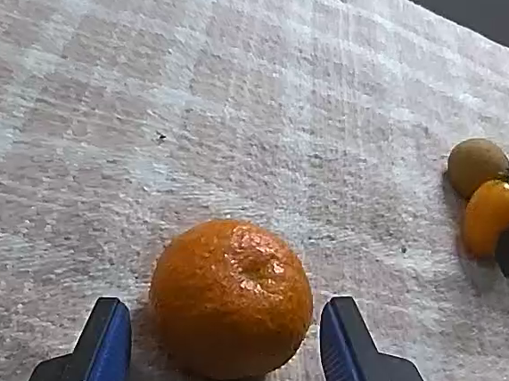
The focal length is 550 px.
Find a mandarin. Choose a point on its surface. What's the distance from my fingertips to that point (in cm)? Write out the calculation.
Where the fingertips would meet: at (227, 313), depth ≈ 13.1 cm
Mandarin: at (230, 295), depth ≈ 11.7 cm
Forward = object depth − fingertip depth = 11.7 − 13.1 = -1.4 cm
Right of the fingertips ≈ 0.1 cm
Down from the fingertips ≈ -0.8 cm
Straight-line distance = √(forward² + right² + down²) = √((-1.4)² + 0.1² + (-0.8)²) = 1.6 cm
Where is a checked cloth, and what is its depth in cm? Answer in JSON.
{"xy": [25, 112], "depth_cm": 16.8}
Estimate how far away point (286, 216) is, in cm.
17.8
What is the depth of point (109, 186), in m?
0.160
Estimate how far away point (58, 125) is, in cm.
16.9
